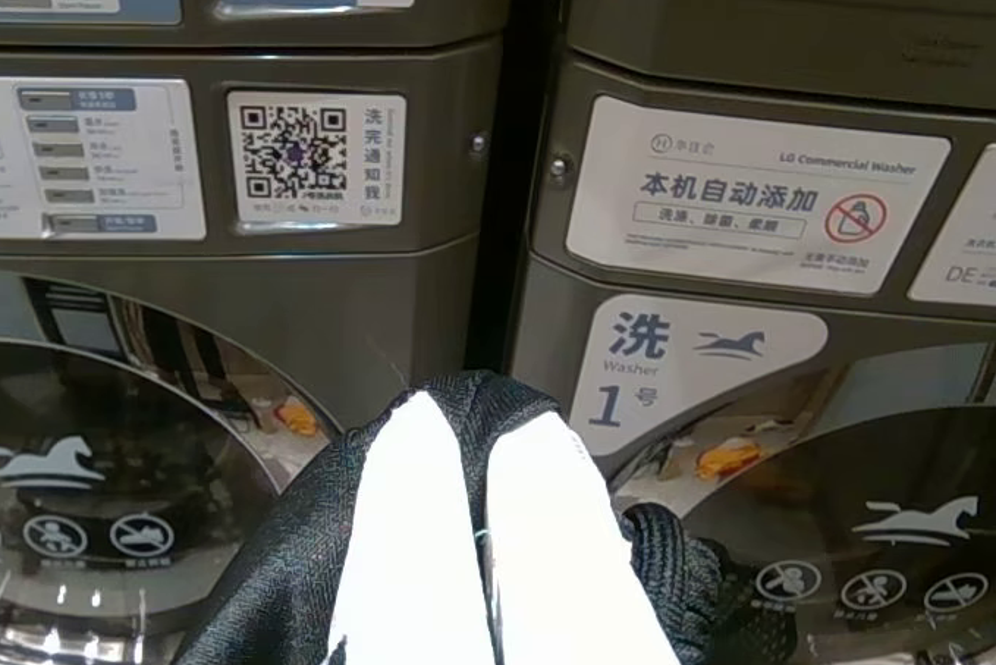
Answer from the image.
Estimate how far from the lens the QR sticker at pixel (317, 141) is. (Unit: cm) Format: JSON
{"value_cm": 55.4}
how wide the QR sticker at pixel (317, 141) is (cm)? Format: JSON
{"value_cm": 9.7}
